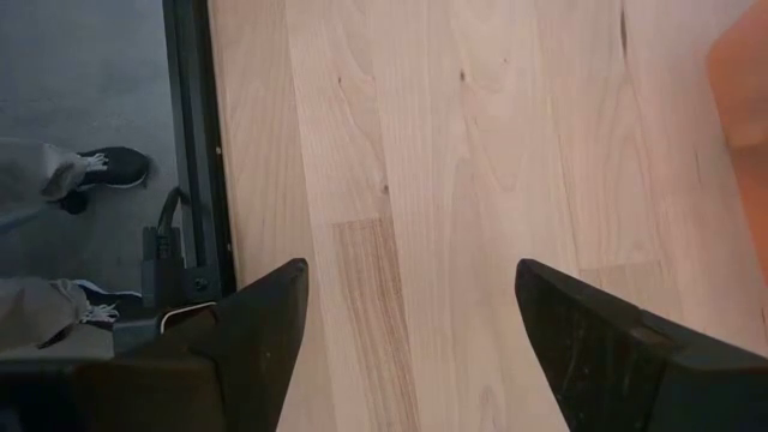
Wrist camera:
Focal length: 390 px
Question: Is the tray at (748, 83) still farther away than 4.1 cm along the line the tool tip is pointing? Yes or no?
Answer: Yes

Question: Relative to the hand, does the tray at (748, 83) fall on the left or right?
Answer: Looks like right.

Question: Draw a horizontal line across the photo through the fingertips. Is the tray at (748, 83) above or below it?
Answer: The tray at (748, 83) appears above the fingertips in the photo.

